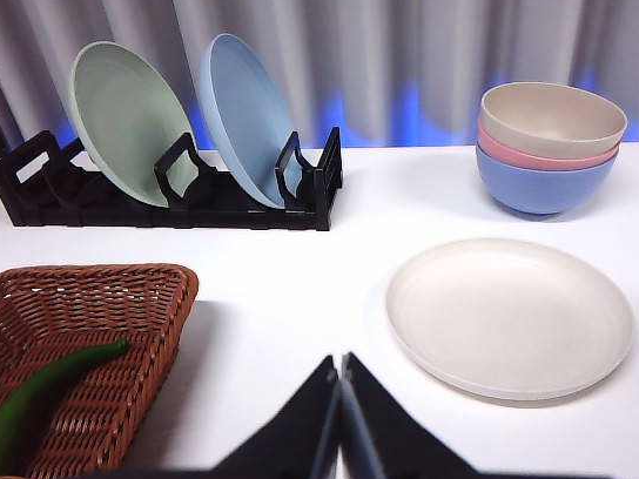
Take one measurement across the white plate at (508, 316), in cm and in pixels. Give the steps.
Real size ≈ 19.4 cm
Edges: (387, 310), (634, 331)
Size in the image = sqrt((634 - 387)^2 + (331 - 310)^2) = 248 px
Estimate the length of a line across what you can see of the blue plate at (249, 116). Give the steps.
Real size ≈ 19.1 cm
Edges: (217, 36), (282, 208)
Size in the image = sqrt((282 - 217)^2 + (208 - 36)^2) = 184 px
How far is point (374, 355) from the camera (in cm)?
44.6
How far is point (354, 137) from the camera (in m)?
0.790
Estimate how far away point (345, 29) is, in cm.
69.4
